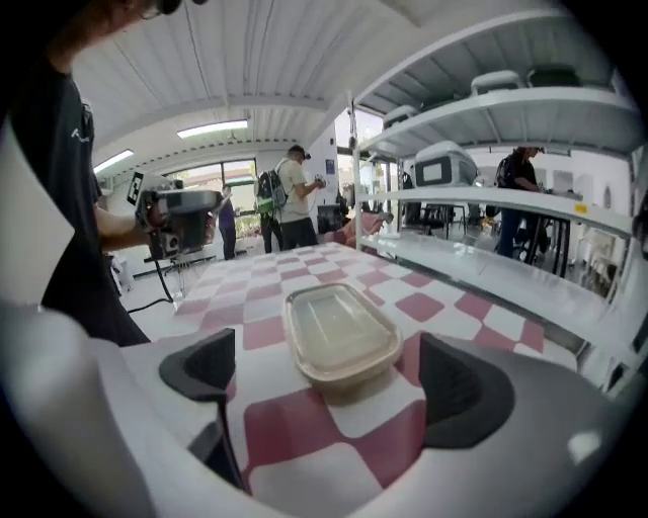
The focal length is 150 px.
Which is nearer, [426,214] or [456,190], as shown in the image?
[456,190]

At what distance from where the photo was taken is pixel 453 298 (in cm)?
25.0

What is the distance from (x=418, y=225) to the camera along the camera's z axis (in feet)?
6.132

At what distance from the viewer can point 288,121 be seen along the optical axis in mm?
2807

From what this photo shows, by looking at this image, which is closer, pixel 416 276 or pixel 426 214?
pixel 416 276

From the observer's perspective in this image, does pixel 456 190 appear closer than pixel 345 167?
Yes

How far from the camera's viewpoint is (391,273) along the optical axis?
395 millimetres

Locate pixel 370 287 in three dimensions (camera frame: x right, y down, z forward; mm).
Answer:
(104, 69, 337)

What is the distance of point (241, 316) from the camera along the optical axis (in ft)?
0.877

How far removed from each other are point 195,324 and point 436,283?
533 millimetres

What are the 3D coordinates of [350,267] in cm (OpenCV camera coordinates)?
(8.2, 3.1, 46.7)

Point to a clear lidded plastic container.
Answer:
(339, 335)

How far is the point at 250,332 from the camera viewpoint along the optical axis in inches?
8.78

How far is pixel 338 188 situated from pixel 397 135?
4.500 m

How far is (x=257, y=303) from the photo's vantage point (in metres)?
0.311

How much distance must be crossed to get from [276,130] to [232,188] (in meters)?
2.099

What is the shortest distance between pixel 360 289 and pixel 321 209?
4.817 metres

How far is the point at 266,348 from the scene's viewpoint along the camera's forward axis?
0.191m
